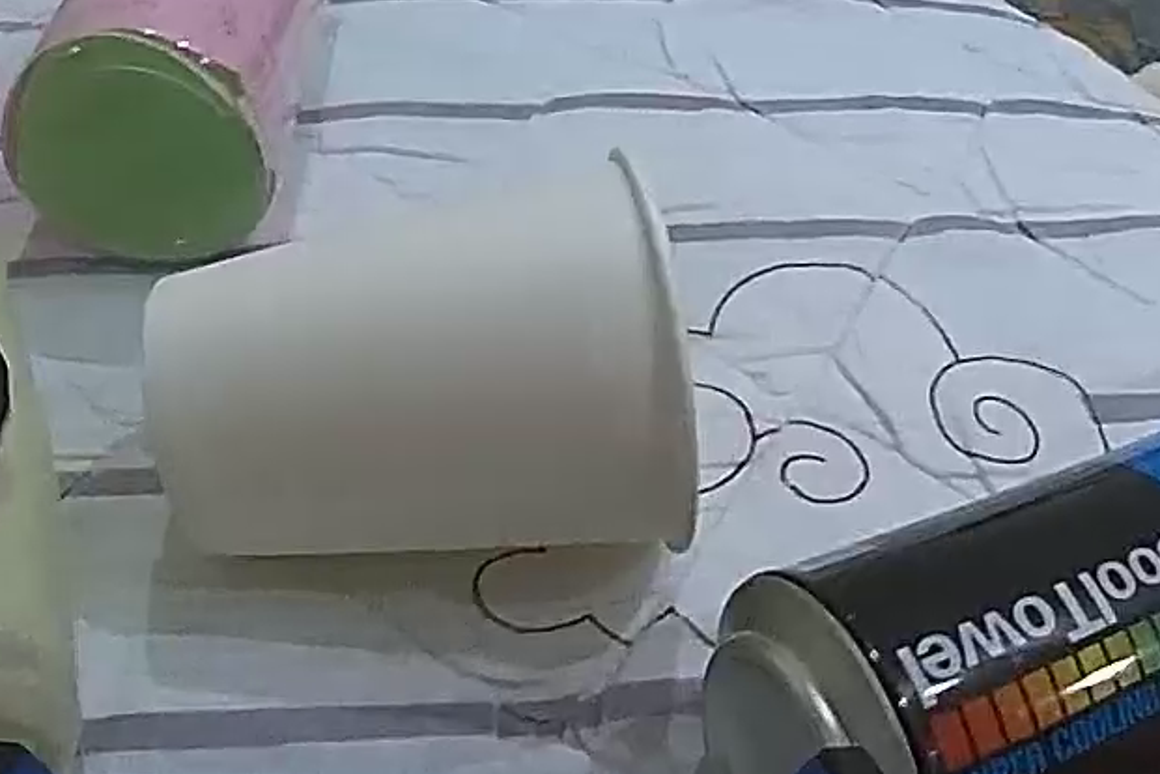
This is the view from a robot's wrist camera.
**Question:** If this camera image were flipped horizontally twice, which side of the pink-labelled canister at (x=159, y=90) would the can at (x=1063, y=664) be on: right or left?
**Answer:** right

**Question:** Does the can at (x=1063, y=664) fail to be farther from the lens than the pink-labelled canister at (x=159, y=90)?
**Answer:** yes

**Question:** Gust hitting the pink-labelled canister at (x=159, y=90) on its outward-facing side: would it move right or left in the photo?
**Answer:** right

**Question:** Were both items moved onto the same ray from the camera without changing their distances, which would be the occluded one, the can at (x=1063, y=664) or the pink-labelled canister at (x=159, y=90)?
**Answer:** the pink-labelled canister

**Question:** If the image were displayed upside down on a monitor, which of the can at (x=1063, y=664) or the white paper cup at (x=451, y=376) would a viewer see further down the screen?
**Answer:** the white paper cup

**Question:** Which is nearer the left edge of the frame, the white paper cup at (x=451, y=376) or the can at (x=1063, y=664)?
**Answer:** the white paper cup

